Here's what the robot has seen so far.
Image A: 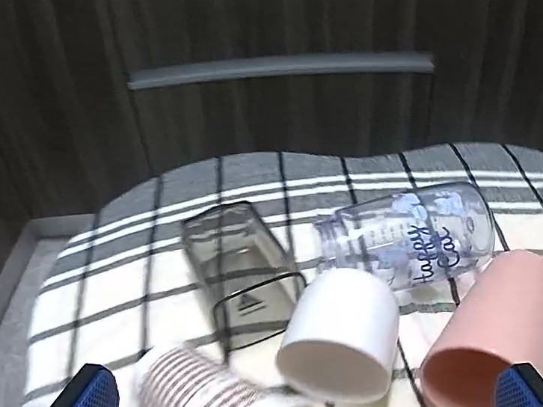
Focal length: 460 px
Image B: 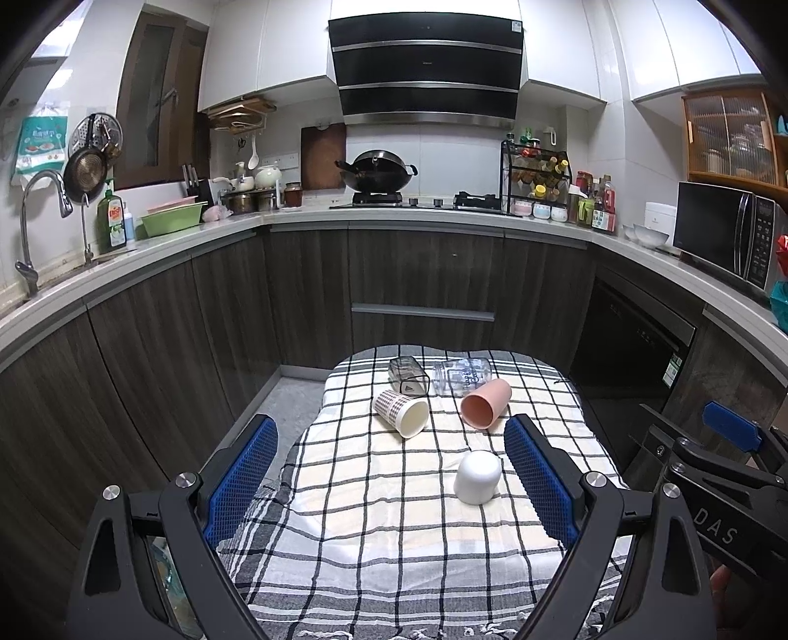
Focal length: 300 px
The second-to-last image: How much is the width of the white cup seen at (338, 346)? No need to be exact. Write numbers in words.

six centimetres

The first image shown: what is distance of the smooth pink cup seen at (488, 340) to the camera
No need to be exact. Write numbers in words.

twenty-two centimetres

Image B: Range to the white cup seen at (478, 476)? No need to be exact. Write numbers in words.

thirty-eight centimetres

